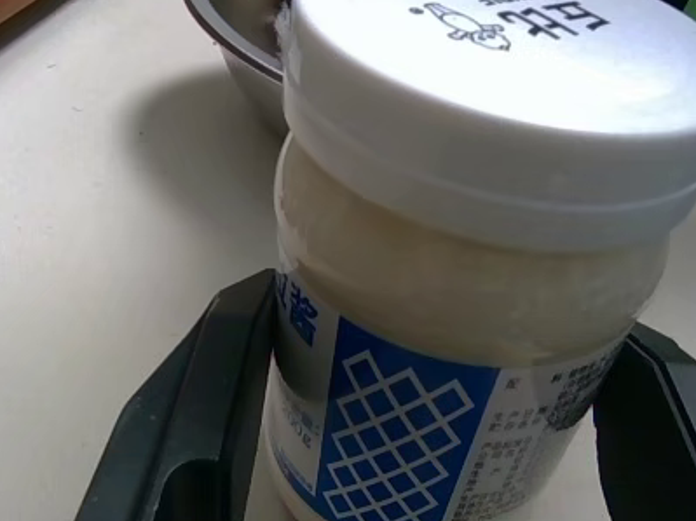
### Report the depth value at the spot at (147, 473).
Its depth is about 2.7 inches.

### What is the true 3D distance from the spot at (74, 187) to the spot at (243, 302)?
I'd say 5.2 inches.

### How far apart are the spot at (147, 473) and the spot at (395, 424) in real space, point to point?
About 1.3 inches.

### Check whether the spot at (197, 434) lies at a greater depth than the spot at (243, 302).
No

